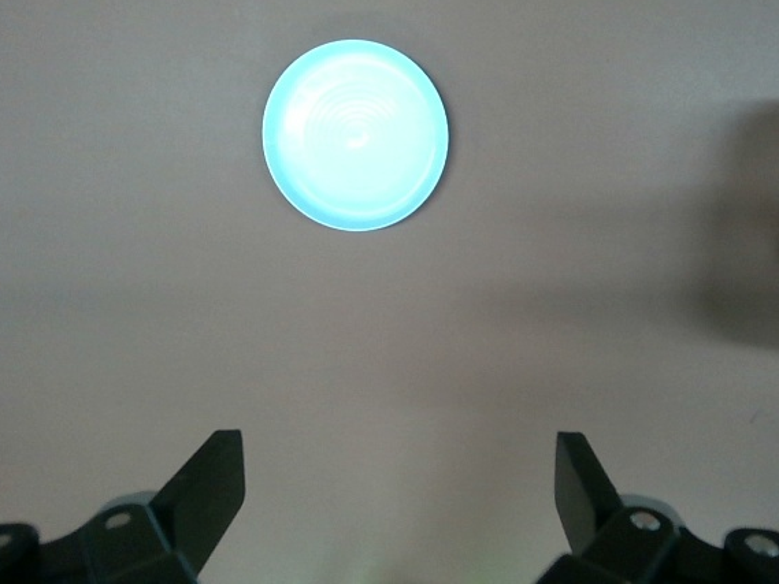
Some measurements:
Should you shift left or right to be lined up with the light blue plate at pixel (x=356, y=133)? Left
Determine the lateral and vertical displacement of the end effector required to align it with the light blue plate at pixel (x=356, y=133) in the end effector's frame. Left by 68 mm and up by 159 mm
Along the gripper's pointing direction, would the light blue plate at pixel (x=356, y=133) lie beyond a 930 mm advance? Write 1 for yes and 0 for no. 0
